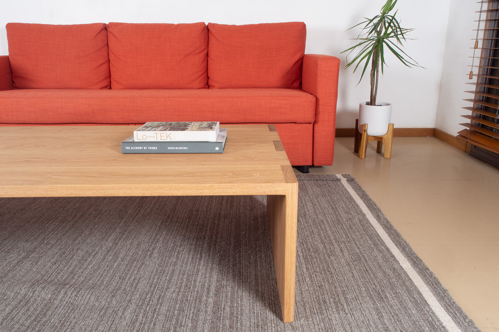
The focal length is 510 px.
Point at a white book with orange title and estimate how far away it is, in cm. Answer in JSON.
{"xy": [178, 131], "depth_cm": 170.2}
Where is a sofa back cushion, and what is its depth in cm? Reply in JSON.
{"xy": [59, 56], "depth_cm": 303.3}
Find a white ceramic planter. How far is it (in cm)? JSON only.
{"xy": [375, 117], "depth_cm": 288.0}
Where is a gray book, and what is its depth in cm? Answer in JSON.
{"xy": [175, 145], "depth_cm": 169.5}
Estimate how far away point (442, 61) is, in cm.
341.0
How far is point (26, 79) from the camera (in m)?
3.070
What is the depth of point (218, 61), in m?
3.052
